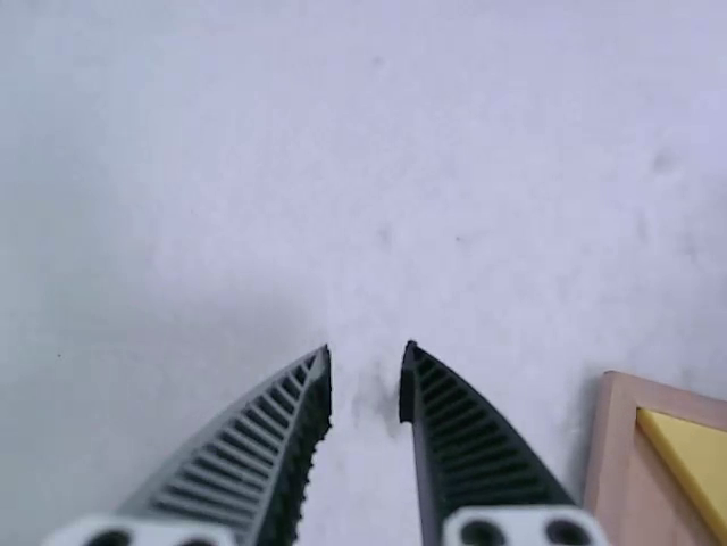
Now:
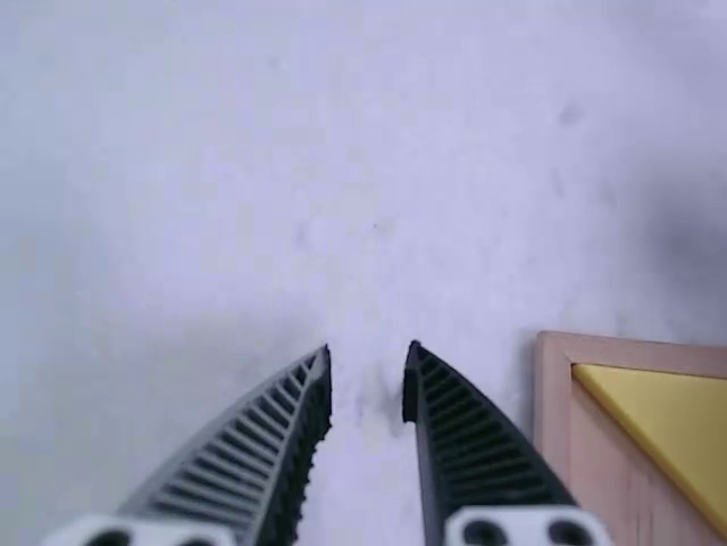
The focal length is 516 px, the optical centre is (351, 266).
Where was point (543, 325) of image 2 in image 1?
[612, 366]
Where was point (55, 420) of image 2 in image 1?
[111, 380]
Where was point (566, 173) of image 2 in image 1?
[651, 219]
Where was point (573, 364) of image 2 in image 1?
[638, 408]
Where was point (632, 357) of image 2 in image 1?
[695, 411]
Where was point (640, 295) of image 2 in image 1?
[707, 351]
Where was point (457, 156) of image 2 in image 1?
[546, 184]
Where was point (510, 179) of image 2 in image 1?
[596, 216]
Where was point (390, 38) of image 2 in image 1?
[494, 56]
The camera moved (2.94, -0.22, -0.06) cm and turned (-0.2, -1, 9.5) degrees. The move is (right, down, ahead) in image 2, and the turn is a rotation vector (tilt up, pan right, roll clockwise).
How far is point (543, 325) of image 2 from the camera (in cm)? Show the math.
Same point in image 1: (612, 366)
Lens distortion: small
Corrected for the turn = (612, 366) rotated by (0.2, 1, -9.5) degrees = (636, 319)
Disparity in x = 636 - 543 = 93 px
Pixels from centre = 636 - 351 = 285 px
Depth = (focal length · move right - pixels from centre · move ahead) / disparity = (516 · 2.94 - 285 · (-0.06)) / 93 = (1517.04 - (-17.1)) / 93 = 1534.14 / 93 = 16.5 cm
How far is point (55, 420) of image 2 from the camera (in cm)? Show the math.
Same point in image 1: (111, 380)
Lens distortion: small
Corrected for the turn = (111, 380) rotated by (0.2, 1, -9.5) degrees = (144, 414)
Disparity in x = 144 - 55 = 89 px
Pixels from centre = 144 - 351 = -207 px
Depth = (focal length · move right - pixels from centre · move ahead) / disparity = (516 · 2.94 - (-207) · (-0.06)) / 89 = (1517.04 - 12.42) / 89 = 1504.62 / 89 = 16.9 cm
